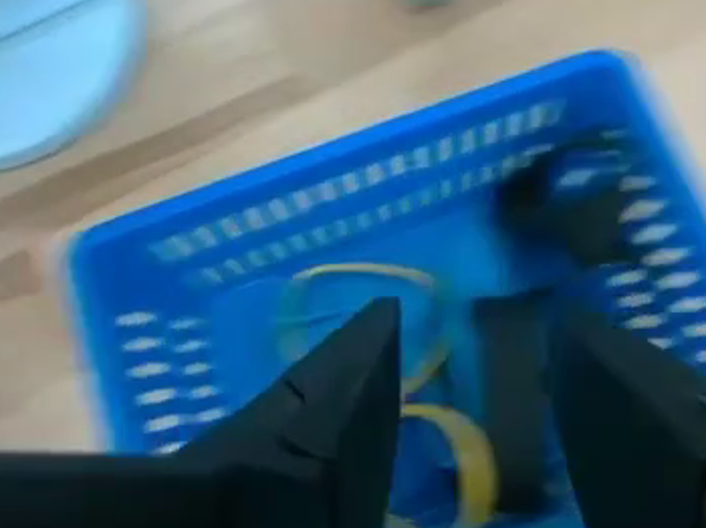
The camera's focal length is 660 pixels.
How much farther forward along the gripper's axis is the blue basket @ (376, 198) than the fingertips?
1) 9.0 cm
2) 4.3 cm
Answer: 1
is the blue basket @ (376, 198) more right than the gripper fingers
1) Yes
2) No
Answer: 2
